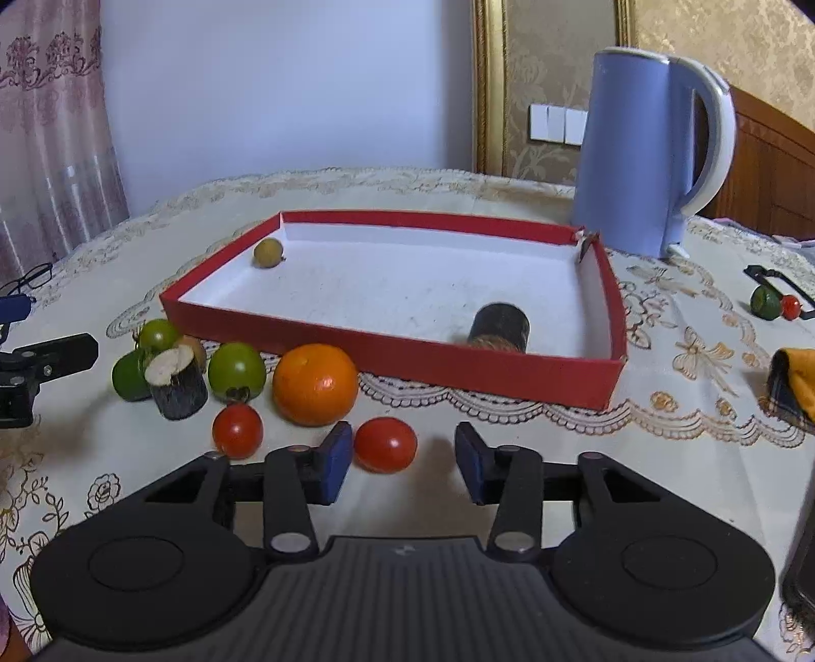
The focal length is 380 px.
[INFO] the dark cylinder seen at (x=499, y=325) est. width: 3 cm
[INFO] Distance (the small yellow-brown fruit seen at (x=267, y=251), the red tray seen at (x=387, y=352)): 19 cm
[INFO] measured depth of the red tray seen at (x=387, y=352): 20 cm
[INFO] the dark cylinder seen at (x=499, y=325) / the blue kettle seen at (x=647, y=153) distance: 29 cm
